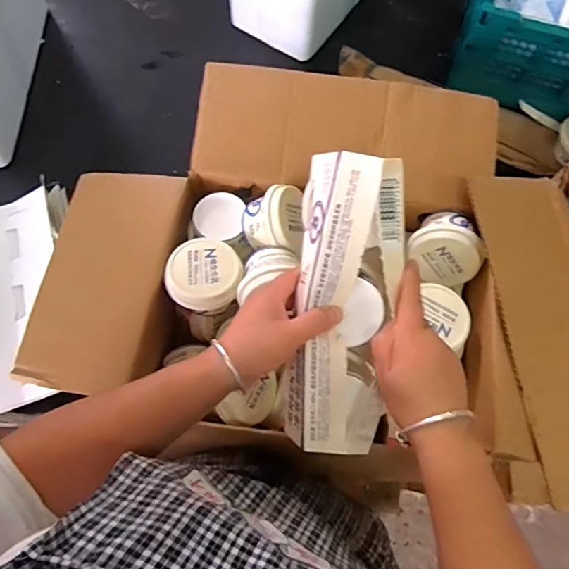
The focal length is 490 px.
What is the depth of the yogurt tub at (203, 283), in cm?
57.8
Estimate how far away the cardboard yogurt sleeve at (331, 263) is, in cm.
44.7
